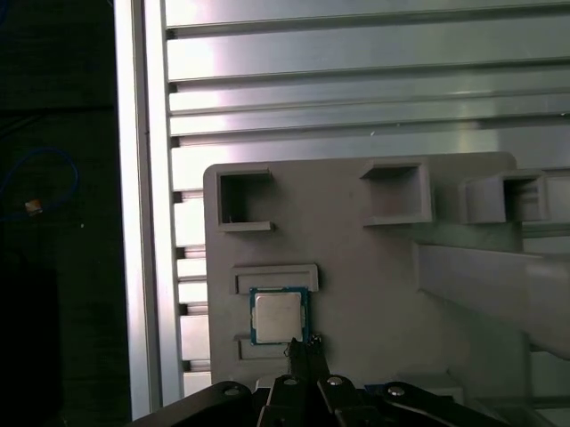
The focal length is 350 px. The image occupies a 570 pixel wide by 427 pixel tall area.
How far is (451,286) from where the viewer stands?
0.626 feet

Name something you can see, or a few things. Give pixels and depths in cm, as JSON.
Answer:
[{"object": "edge rail", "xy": [147, 223], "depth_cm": 25.3}]

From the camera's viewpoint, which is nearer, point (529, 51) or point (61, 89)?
point (529, 51)

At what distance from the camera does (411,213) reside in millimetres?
212

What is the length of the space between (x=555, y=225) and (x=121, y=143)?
315mm

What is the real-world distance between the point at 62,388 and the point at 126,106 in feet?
3.886

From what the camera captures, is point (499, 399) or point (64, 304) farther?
point (64, 304)

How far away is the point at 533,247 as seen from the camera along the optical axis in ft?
0.810

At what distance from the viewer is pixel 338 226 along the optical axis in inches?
9.51

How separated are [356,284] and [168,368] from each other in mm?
145

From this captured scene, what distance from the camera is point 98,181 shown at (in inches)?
43.80

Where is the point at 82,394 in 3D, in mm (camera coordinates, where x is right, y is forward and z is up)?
(-633, 1086, -552)

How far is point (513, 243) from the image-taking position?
9.47 inches

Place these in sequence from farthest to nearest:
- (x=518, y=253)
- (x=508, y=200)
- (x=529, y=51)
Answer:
(x=529, y=51), (x=508, y=200), (x=518, y=253)

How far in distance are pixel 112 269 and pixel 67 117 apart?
0.512 metres

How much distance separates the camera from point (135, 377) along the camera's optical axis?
24.7 centimetres

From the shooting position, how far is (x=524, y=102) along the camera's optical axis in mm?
250

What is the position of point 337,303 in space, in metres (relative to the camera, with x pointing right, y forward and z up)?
(0.036, 0.240, -0.059)
